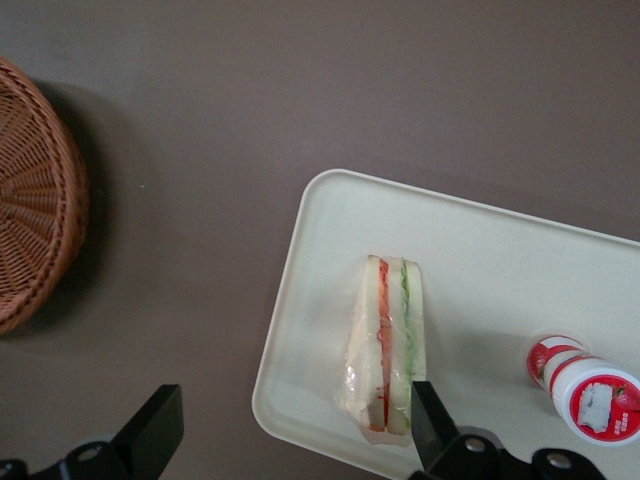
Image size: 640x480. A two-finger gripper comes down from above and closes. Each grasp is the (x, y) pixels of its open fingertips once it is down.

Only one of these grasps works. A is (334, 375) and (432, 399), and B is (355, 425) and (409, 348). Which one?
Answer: A

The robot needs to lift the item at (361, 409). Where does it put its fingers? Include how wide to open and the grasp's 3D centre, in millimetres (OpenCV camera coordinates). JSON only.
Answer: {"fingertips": [[336, 375], [430, 398]], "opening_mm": 69, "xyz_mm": [43, 103, 283]}

